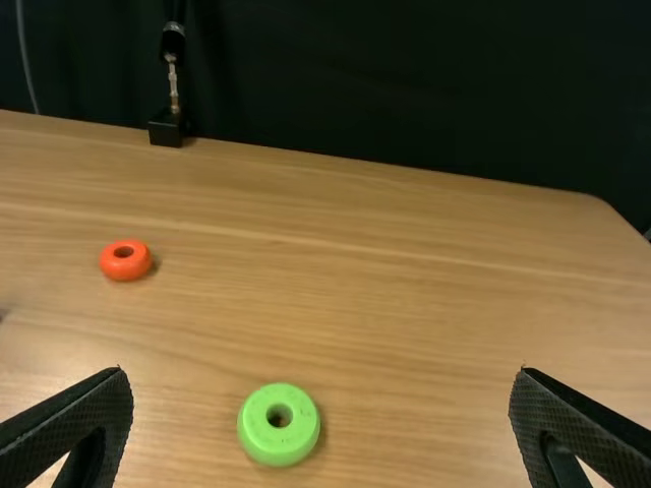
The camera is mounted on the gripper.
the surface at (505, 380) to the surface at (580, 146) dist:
48 cm.
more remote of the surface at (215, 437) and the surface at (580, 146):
The surface at (580, 146).
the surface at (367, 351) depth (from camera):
33 cm.
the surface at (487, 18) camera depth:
54 cm.
